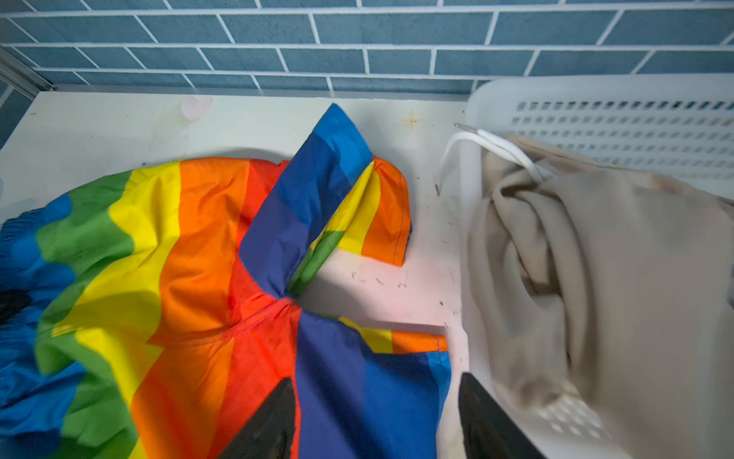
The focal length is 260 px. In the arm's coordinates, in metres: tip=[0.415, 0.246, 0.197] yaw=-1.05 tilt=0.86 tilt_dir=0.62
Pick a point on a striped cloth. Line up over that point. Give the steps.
Striped cloth: at (164, 265)
Where the gripper would land: (388, 362)
Error right in the image ~ -0.239 m
Error up in the image ~ 0.090 m
Image right, in the arm's axes = (cos(yaw), sin(yaw)) = (cos(-1.05), sin(-1.05)) = (0.498, -0.867)
Image up, in the arm's axes = (-sin(yaw), cos(yaw)) = (0.867, 0.498)
Move = error right * image right + error up * image up = -0.239 * (0.498, -0.867) + 0.090 * (0.867, 0.498) = (-0.041, 0.252) m
Goal = tip + move = (0.415, 0.246) + (-0.041, 0.252) = (0.374, 0.498) m
Length of the move = sqrt((-0.041)**2 + 0.252**2) = 0.255 m
Lined up before the move (within 0.02 m)? 0.255 >= 0.02, so no
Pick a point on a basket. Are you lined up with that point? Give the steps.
Basket: at (656, 123)
Where the gripper would land: (388, 362)
Error right in the image ~ 0.266 m
Error up in the image ~ 0.199 m
Image right, in the arm's axes = (cos(yaw), sin(yaw)) = (cos(-1.05), sin(-1.05)) = (0.498, -0.867)
Image up, in the arm's axes = (-sin(yaw), cos(yaw)) = (0.867, 0.498)
Move = error right * image right + error up * image up = 0.266 * (0.498, -0.867) + 0.199 * (0.867, 0.498) = (0.305, -0.132) m
Goal = tip + move = (0.415, 0.246) + (0.305, -0.132) = (0.720, 0.114) m
Length of the move = sqrt(0.305**2 + (-0.132)**2) = 0.332 m
Lined up (within 0.02 m)? 0.332 >= 0.02, so no
